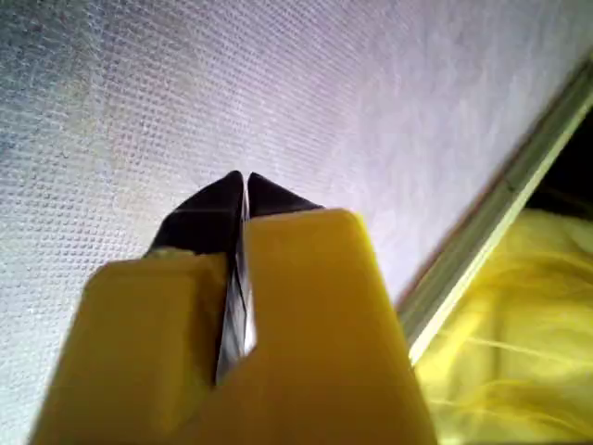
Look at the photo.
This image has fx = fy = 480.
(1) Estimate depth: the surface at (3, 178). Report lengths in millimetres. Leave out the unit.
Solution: 102
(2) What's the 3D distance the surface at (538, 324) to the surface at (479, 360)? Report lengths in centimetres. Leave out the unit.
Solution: 6.2
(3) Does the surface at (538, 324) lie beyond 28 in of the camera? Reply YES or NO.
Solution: NO
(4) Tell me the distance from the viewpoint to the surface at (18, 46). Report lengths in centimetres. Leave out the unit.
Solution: 9.2
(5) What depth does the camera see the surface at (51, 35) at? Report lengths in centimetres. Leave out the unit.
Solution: 9.5
